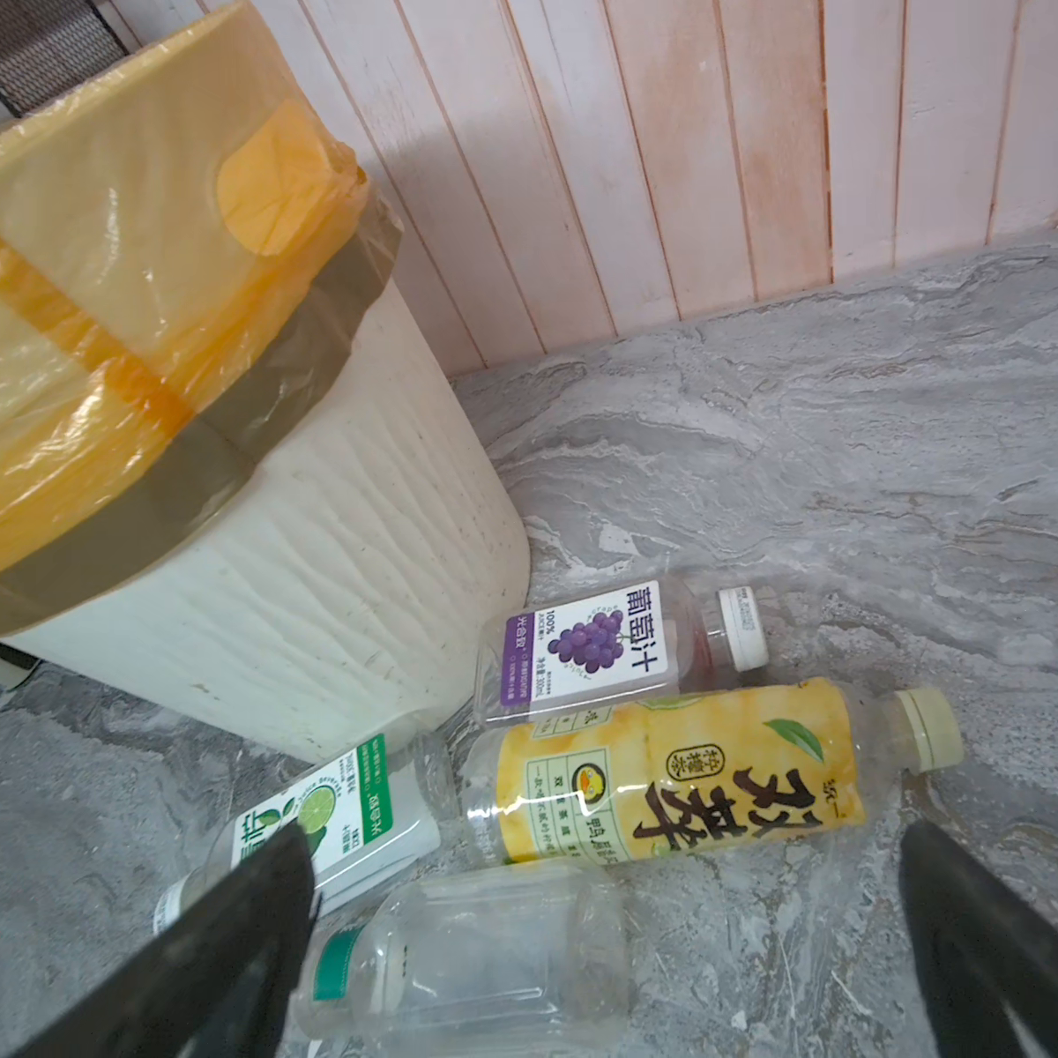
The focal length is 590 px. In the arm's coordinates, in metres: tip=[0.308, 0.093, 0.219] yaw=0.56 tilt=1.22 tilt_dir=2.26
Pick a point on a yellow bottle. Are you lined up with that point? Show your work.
Yellow bottle: pixel (694, 773)
Spot straight below the gripper: (773, 991)
Error right in the image ≈ -0.011 m
Error up in the image ≈ 0.062 m
Image right, in the arm's axes = (cos(yaw), sin(yaw)) = (cos(0.56), sin(0.56)) = (0.847, 0.531)
Image up, in the arm's axes = (-sin(yaw), cos(yaw)) = (-0.531, 0.847)
Move = error right × image right + error up × image up = -0.011 × (0.847, 0.531) + 0.062 × (-0.531, 0.847) = (-0.042, 0.047) m
Goal = tip + move = (0.308, 0.093) + (-0.042, 0.047) = (0.266, 0.140) m
Distance to move = √((-0.042)² + 0.047²) = 0.063 m
Lined up (within 0.02 m)? 0.063 ≥ 0.02, so no
